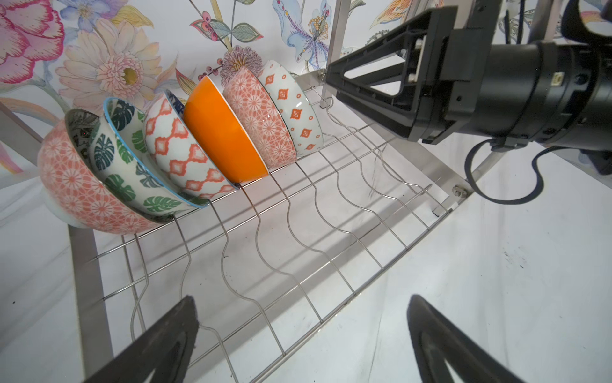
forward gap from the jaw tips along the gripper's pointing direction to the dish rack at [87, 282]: 2.5 in
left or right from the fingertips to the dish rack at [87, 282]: left
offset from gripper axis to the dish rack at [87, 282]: left: 6.9 in; down: 2.2 in
